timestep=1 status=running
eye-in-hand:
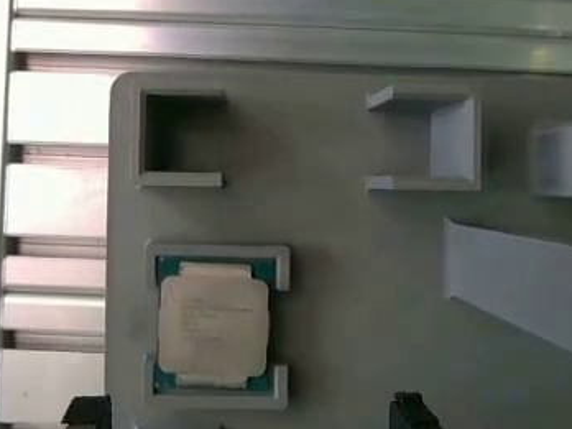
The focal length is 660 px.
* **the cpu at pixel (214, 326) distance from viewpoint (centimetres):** 25.9
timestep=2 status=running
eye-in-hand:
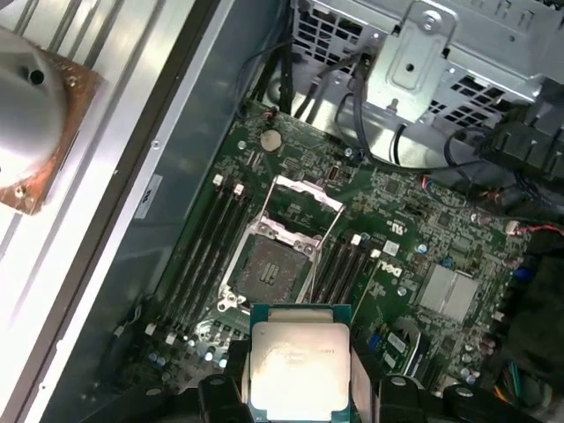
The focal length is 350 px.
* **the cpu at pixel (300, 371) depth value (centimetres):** 14.9
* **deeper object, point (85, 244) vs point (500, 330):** point (500, 330)
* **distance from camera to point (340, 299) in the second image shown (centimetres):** 32.7
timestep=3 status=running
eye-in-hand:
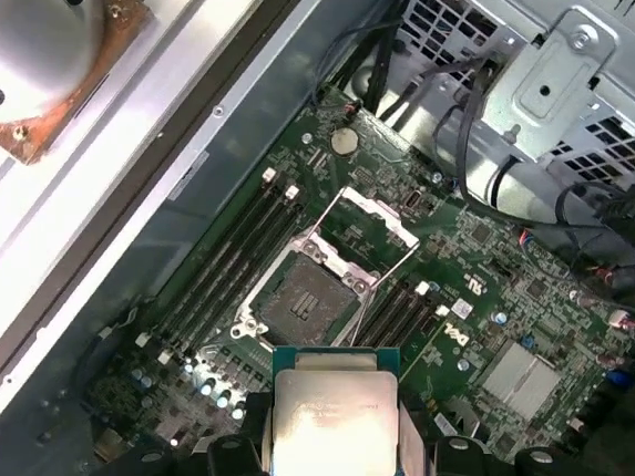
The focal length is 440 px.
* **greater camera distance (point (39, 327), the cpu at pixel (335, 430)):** point (39, 327)
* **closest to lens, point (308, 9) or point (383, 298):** point (308, 9)
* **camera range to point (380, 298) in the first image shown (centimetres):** 28.2
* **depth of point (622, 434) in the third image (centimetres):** 29.2
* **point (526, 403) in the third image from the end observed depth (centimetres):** 29.3
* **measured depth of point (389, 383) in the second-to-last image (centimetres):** 10.8
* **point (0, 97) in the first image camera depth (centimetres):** 26.6
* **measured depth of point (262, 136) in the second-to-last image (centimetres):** 32.8
